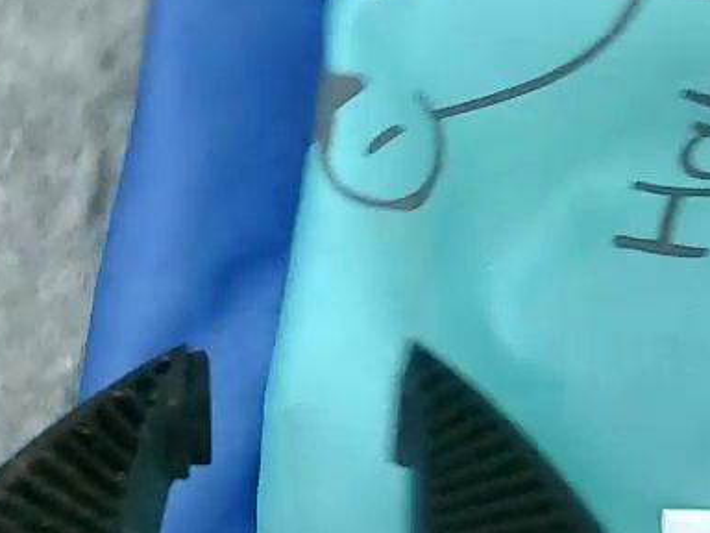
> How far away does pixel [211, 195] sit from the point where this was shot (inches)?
7.1
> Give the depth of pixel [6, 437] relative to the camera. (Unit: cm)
20.6
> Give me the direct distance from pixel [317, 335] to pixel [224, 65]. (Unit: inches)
2.4
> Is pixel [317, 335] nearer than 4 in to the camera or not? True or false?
false
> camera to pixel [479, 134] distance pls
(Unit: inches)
7.1
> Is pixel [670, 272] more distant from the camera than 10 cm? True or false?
true
